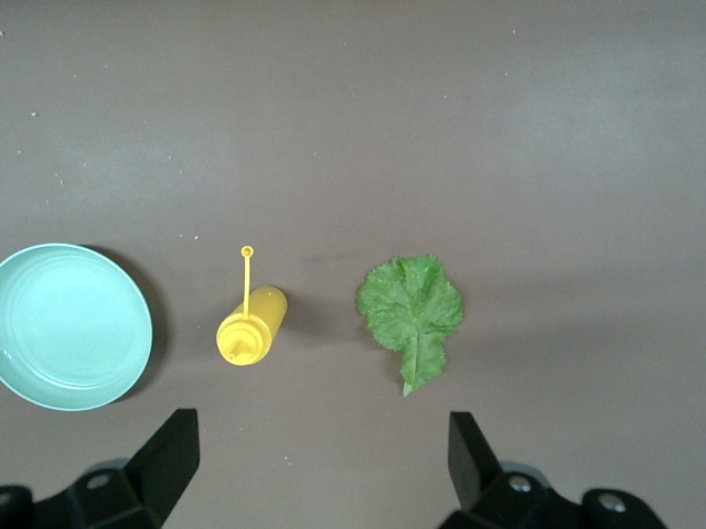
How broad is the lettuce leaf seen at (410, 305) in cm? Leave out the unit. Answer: 10.9
